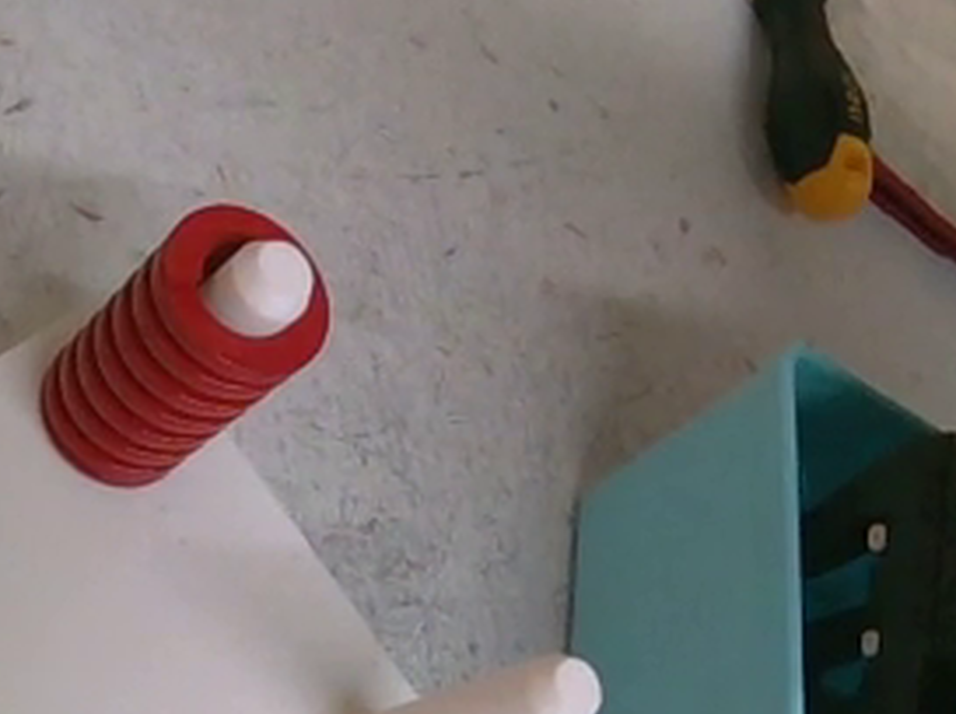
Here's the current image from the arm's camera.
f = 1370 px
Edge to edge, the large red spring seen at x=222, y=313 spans 2.7 cm.
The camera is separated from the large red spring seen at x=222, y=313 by 21.1 cm.
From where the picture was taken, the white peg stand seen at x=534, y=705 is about 21.8 cm away.
